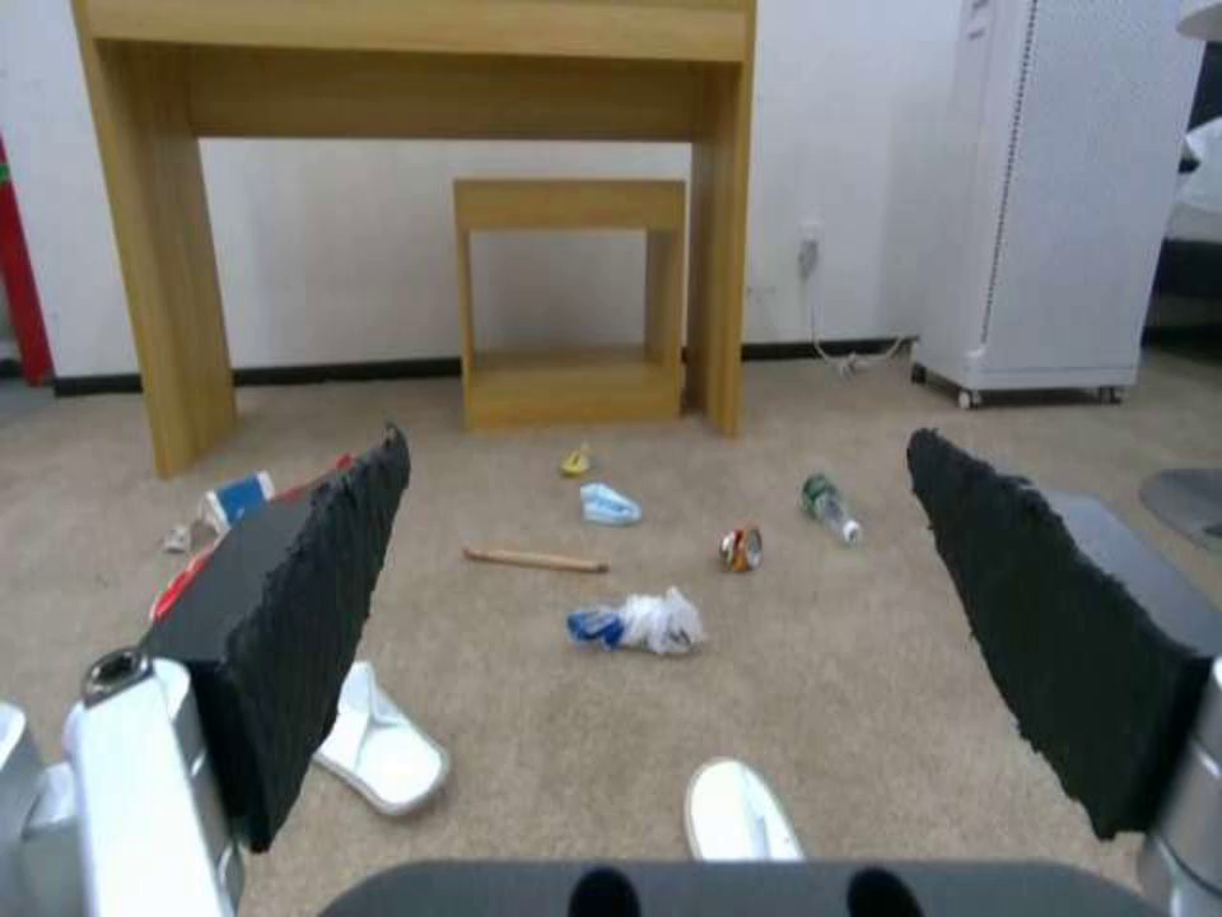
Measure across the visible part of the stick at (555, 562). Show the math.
True size ≈ 26.2 cm
Edge pixels: (464, 553), (609, 568)
Size in the image = √((609 − 464)² + (568 − 553)²) = 146 px
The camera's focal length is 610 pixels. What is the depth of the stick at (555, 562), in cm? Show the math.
Distance = focal length × true size / size in the image = 610 × 26.2 / 146 = 109.5 cm
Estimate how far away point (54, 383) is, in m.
1.82
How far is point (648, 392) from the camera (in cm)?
167.5
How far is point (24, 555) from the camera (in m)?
1.09
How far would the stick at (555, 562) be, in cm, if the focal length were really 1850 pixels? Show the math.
Distance = focal length × true size / size in the image = 1850 × 26.2 / 146 = 332.0 cm
